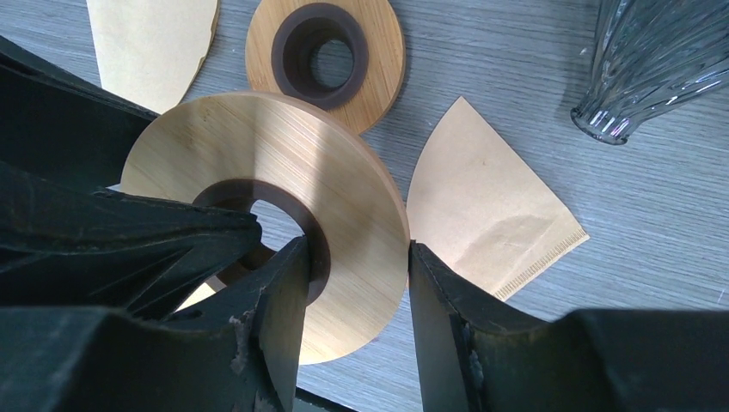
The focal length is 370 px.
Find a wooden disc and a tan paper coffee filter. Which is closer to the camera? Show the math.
Wooden disc: at (247, 135), depth ≈ 12.8 cm
Tan paper coffee filter: at (489, 218), depth ≈ 23.5 cm
Compare the depths: 12.8 < 23.5
Closer: wooden disc
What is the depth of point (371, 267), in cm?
13.9
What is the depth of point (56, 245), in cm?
7.4
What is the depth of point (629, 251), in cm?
22.0
